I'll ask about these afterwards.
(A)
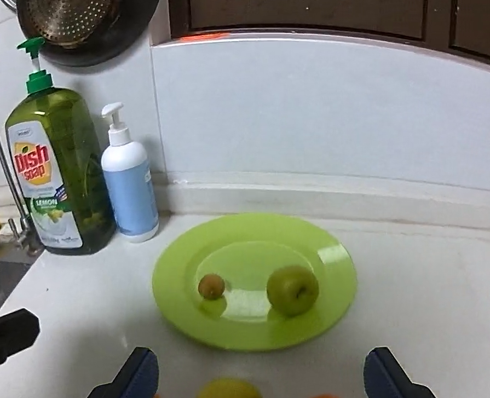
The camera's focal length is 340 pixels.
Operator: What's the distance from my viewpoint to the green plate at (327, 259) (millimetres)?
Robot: 376 millimeters, roughly.
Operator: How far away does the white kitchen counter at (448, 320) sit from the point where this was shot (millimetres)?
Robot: 298 millimeters from the camera.
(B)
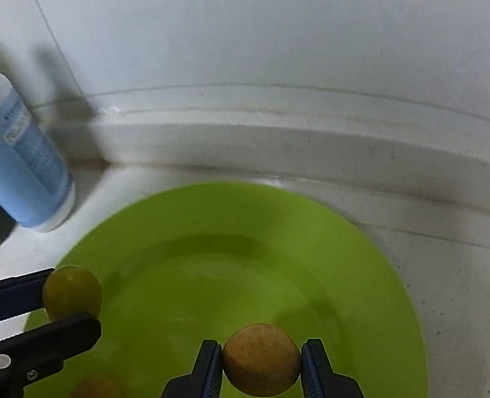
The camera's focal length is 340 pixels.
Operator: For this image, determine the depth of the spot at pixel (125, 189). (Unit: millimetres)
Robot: 255 millimeters from the camera.
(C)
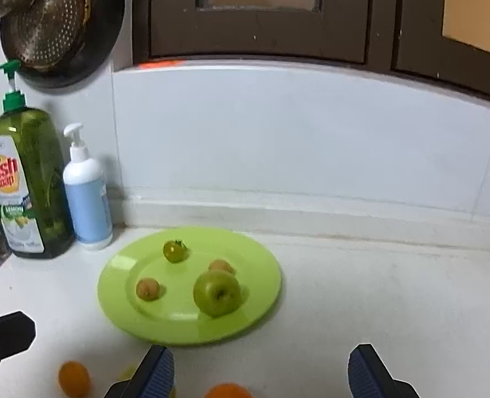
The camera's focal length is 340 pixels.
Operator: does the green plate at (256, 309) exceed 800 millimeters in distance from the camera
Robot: No.
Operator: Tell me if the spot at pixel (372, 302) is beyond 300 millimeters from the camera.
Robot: Yes.
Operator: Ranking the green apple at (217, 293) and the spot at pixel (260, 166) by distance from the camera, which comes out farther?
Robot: I'd go with the spot at pixel (260, 166).
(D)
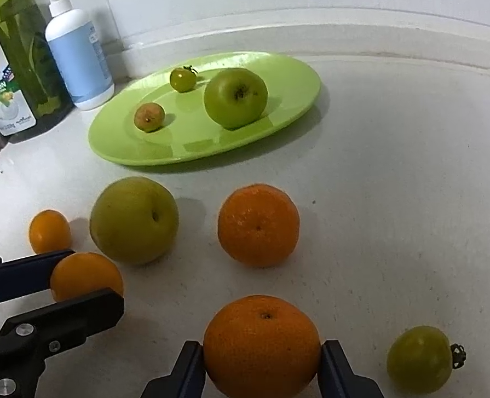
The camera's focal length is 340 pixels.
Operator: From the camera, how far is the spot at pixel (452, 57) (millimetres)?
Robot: Roughly 363 millimeters.
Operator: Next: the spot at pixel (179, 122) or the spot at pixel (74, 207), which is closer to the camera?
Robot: Should be the spot at pixel (74, 207).
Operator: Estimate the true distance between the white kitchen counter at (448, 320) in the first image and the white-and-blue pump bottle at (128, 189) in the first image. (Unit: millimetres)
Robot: roughly 405 millimeters
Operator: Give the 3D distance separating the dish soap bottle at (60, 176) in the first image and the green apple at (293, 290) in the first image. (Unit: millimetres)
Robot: I'd say 302 millimeters.
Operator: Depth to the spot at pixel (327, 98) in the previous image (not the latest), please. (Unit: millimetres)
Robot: I'd estimate 447 millimeters.
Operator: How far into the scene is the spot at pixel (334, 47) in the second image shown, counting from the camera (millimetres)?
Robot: The spot at pixel (334, 47) in the second image shown sits about 165 millimeters away.
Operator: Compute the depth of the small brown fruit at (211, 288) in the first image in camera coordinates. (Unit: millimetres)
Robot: It's 332 millimeters away.
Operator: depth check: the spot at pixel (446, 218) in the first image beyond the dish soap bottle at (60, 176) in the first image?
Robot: Yes.
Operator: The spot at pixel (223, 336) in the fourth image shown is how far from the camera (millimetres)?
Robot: Looks like 105 millimeters.
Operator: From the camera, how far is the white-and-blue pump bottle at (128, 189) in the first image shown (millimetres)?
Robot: That's 406 millimeters.
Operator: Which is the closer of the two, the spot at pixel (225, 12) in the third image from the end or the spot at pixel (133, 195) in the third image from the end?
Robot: Closer: the spot at pixel (225, 12) in the third image from the end
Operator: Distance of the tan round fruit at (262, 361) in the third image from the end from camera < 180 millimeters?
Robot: Yes.
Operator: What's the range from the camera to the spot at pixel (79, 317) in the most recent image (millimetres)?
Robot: Looks like 119 millimeters.
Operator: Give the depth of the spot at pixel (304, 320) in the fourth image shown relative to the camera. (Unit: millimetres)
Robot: I'd say 107 millimeters.
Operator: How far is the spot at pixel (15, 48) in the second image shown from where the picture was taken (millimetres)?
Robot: Looks like 211 millimeters.
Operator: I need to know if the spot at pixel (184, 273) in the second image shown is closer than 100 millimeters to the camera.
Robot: No.
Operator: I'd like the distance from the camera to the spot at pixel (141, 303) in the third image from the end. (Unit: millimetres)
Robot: Estimated at 181 millimeters.
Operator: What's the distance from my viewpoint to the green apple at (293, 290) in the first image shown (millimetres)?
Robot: Close to 296 millimeters.
